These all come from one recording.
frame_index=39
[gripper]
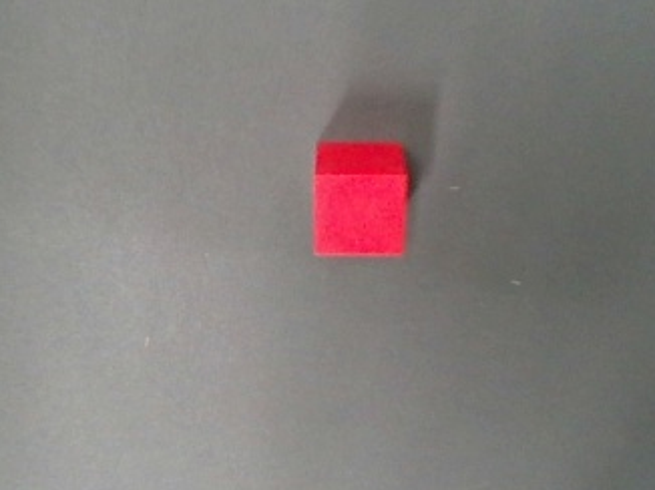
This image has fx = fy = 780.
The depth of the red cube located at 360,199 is 287 mm.
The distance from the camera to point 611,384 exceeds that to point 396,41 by 73 mm.
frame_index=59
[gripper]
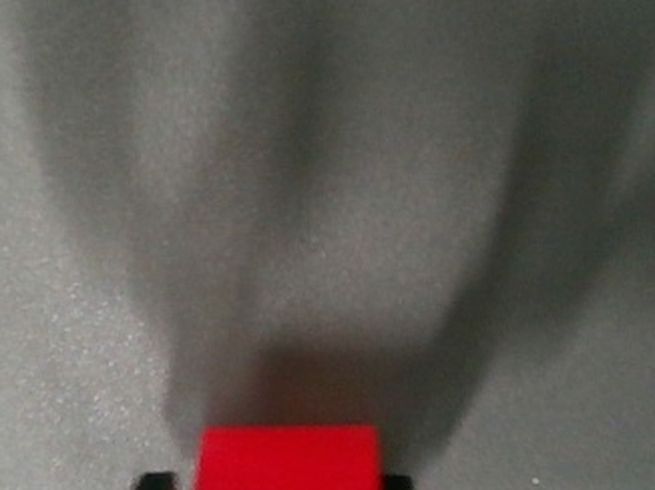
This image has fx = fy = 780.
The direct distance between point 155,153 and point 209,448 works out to 62 mm.
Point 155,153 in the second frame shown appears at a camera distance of 125 mm.
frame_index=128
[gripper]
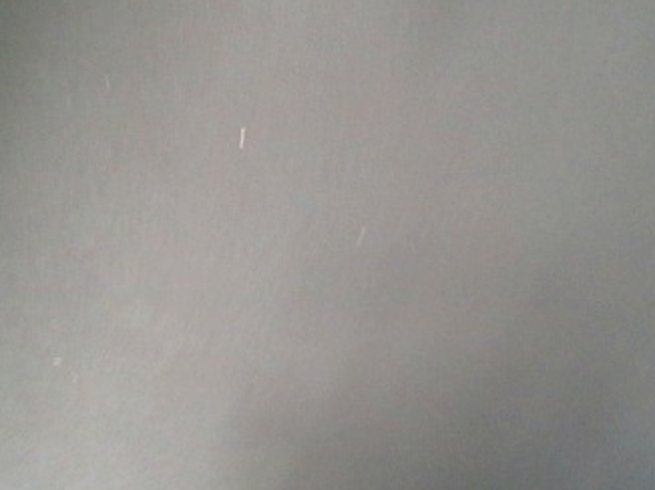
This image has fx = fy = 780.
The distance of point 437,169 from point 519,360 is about 101 mm.
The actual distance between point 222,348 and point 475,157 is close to 149 mm.
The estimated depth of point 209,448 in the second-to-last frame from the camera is 154 mm.
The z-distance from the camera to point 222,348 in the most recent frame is 375 mm.
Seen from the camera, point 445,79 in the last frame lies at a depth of 336 mm.
